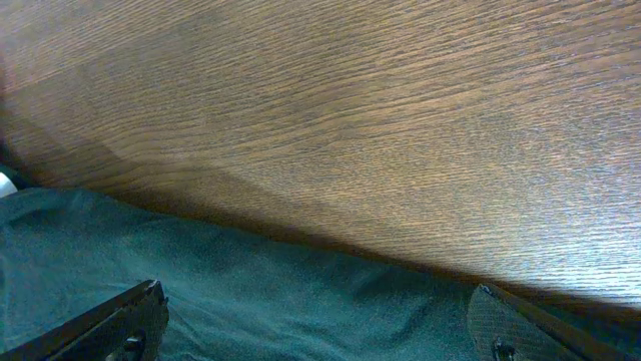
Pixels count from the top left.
**what's the side-to-side gap from the fingers to the dark fabric at (274,301)**
27 millimeters to the left.

**How far ahead of the fingertips is the dark fabric at (274,301), measured along the gripper's pointing direction?**
Approx. 79 millimeters.

**The dark fabric at (274,301) - up or down from the tool axis in the wrist image?**
Down.

